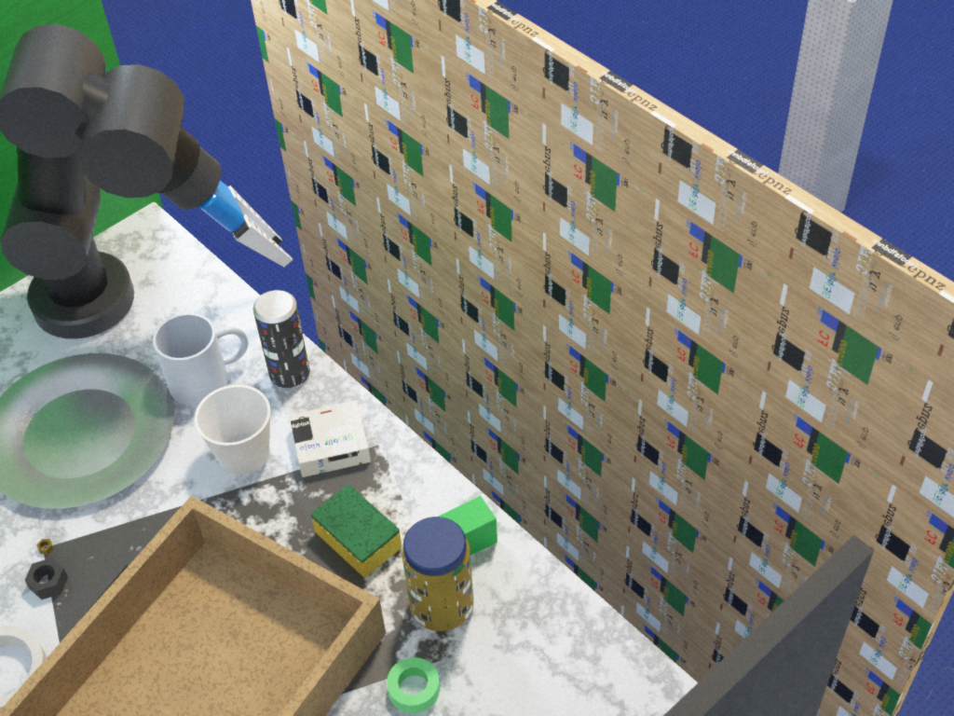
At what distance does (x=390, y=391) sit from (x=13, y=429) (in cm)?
76.8

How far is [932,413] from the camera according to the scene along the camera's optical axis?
50.40 inches

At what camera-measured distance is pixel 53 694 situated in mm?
1426

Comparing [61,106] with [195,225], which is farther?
[195,225]

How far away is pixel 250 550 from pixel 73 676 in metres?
0.227

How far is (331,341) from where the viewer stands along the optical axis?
241.4 cm

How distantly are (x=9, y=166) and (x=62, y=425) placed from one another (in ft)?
1.134

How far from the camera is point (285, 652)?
1.484m

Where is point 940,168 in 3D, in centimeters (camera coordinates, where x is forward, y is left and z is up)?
(329.2, -112.6, 46.1)

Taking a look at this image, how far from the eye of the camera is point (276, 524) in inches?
62.78

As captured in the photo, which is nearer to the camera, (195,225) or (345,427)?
(345,427)

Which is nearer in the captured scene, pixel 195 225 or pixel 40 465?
pixel 40 465

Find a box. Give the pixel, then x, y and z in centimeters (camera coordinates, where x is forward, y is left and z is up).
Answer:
[329, 438], at (163.5, 17.8, -9.7)

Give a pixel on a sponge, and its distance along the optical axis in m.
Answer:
(357, 530), 1.538 m

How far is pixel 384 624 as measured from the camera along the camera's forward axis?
1482 millimetres

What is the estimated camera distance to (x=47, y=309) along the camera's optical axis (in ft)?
5.846

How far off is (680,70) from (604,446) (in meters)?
1.980

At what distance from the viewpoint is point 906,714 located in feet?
7.878

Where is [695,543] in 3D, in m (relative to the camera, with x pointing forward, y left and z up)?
(1.787, -0.288, -0.244)
